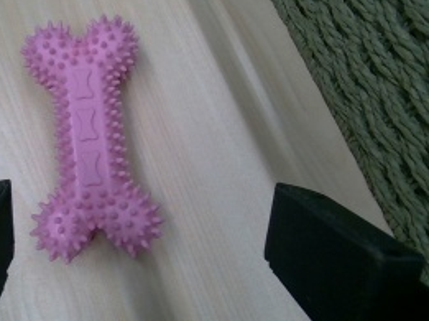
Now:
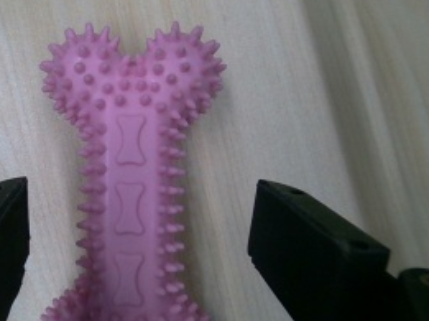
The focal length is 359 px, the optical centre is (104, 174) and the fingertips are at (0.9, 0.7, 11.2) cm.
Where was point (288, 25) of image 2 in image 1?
[182, 16]
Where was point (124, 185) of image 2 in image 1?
[81, 111]
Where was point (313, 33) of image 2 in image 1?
[198, 20]
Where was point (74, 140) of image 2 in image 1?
[48, 105]
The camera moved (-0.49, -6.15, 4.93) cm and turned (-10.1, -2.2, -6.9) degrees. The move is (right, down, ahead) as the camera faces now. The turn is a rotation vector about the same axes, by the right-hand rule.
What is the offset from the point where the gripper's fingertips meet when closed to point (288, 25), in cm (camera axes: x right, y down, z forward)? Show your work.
Match in image 1: (182, 16)
Lens distortion: small
With the camera's turn undone = (182, 16) rotated by (10.1, 2.2, 6.9) degrees = (230, -56)
Disparity in y = -56 - 25 = -81 px
Pixels from centre = -56 - 174 = -230 px
Depth = (focal length * move down - pixels from centre * move ahead) / disparity = (359 * (-6.15) - (-230) * 4.93) / (-81) = (-2207.85 - (-1133.9)) / (-81) = -1073.95 / (-81) = 13.3 cm
Right of the camera = (x - centre x) * depth / focal length = (288 - 104) * 13.3 / 359 = 6.8 cm
Down from the camera = (y - centre y) * depth / focal length = (25 - 174) * 13.3 / 359 = -5.5 cm
Offset = (right, down, depth) - fingertips = (6.8, -5.5, 13.3) - (0.9, 0.7, 11.2) = (5.9, -6.2, 2.1) cm
Between the fingers? no
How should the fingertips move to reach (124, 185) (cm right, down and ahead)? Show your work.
Match in image 1: (81, 111)
Lens distortion: small
With the camera's turn undone = (81, 111) rotated by (10.1, 2.2, 6.9) degrees = (106, 42)
Disparity in y = 42 - 185 = -143 px
Pixels from centre = 42 - 174 = -132 px
Depth = (focal length * move down - pixels from centre * move ahead) / disparity = (359 * (-6.15) - (-132) * 4.93) / (-143) = (-2207.85 - (-650.76)) / (-143) = -1557.09 / (-143) = 10.9 cm
Right of the camera = (x - centre x) * depth / focal length = (124 - 104) * 10.9 / 359 = 0.6 cm
Down from the camera = (y - centre y) * depth / focal length = (185 - 174) * 10.9 / 359 = 0.3 cm
Offset = (right, down, depth) - fingertips = (0.6, 0.3, 10.9) - (0.9, 0.7, 11.2) = (-0.3, -0.4, -0.3) cm
Between the fingers? yes
